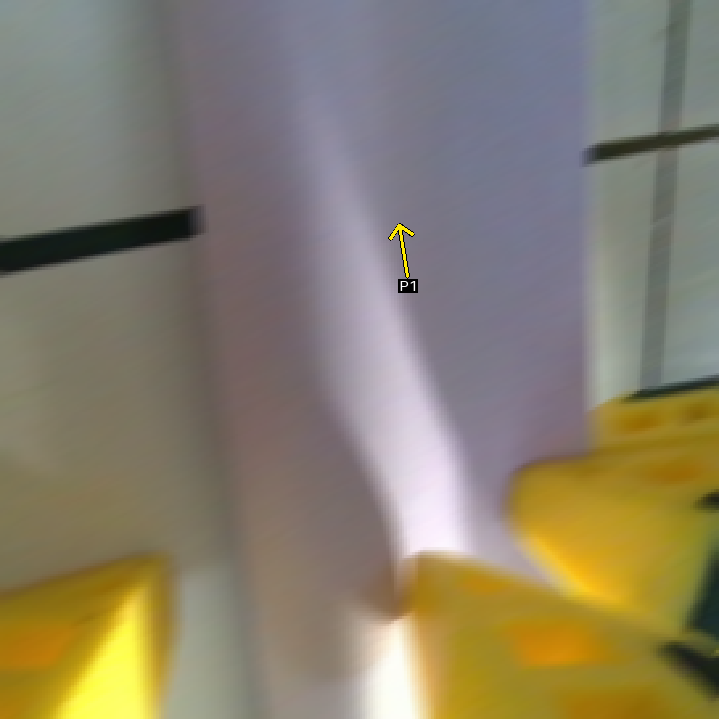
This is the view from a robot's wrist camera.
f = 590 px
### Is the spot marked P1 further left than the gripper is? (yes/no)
no

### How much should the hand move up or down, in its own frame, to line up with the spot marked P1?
up by 4.9 cm

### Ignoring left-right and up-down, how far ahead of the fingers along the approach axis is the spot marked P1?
3.1 cm

